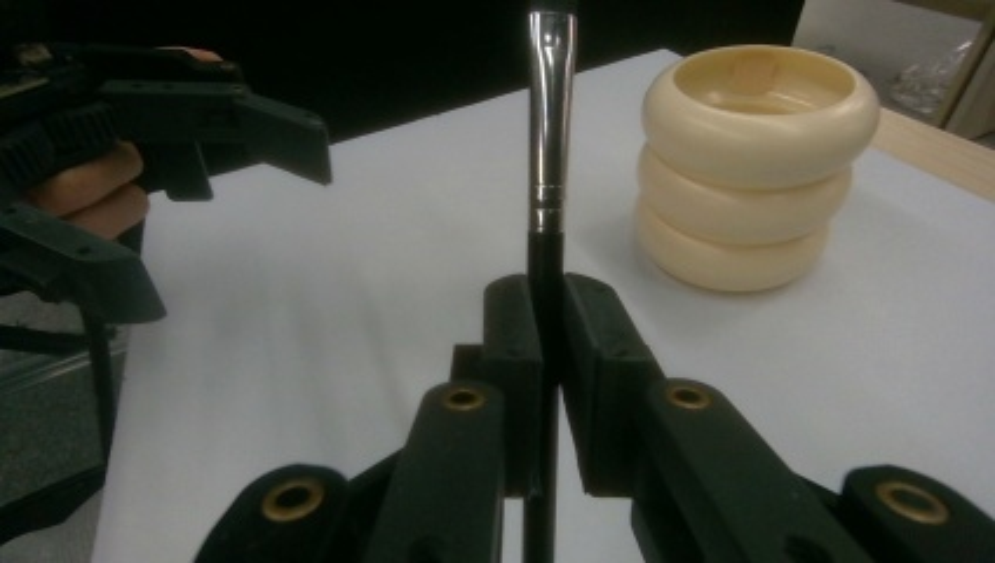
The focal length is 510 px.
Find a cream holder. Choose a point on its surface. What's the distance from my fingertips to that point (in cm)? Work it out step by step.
Where the fingertips would meet: at (537, 311), depth ≈ 11.2 cm
Cream holder: at (707, 216), depth ≈ 24.4 cm
Forward = object depth - fingertip depth = 24.4 - 11.2 = 13.2 cm
Right of the fingertips ≈ 9.2 cm
Down from the fingertips ≈ -3.7 cm
Total distance = √(forward² + right² + down²) = √(13.2² + 9.2² + (-3.7)²) = 16.5 cm
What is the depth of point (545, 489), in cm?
9.2
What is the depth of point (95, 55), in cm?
18.9
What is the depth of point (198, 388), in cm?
27.0
